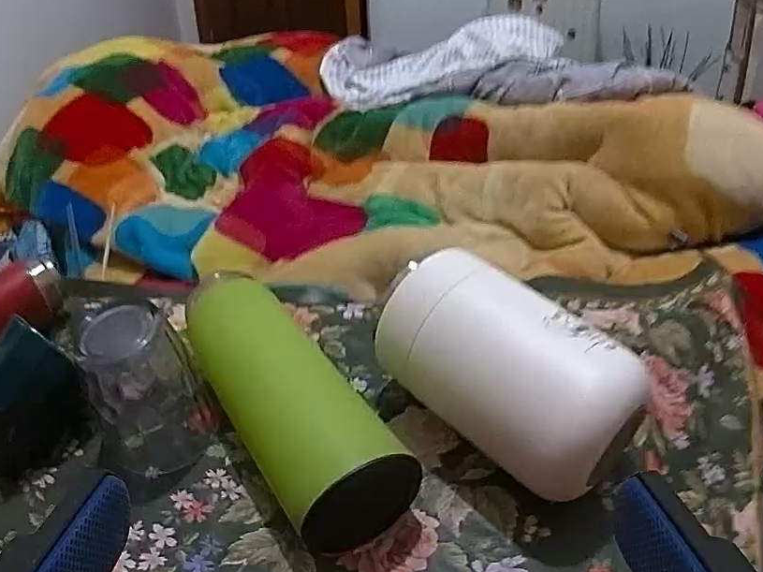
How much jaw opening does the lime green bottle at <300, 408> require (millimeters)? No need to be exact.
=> 61 millimeters.
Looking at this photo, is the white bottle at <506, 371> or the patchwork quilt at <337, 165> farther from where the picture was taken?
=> The patchwork quilt.
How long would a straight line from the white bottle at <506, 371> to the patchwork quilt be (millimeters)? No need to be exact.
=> 572 millimeters.
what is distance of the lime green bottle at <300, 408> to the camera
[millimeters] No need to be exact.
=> 266 millimeters.
